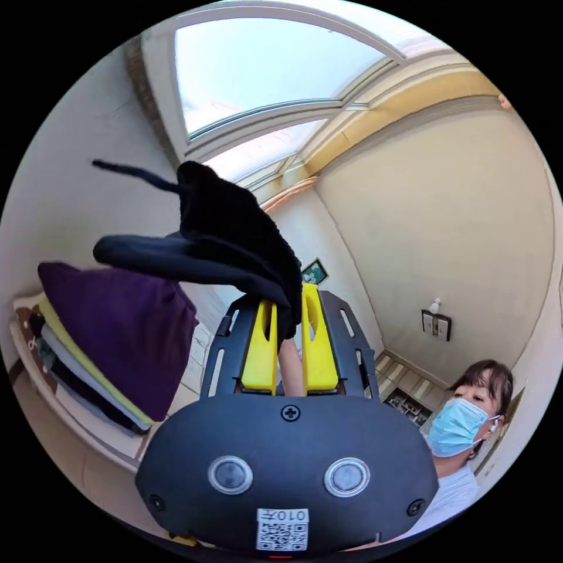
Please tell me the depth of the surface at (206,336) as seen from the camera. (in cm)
119.1 centimetres

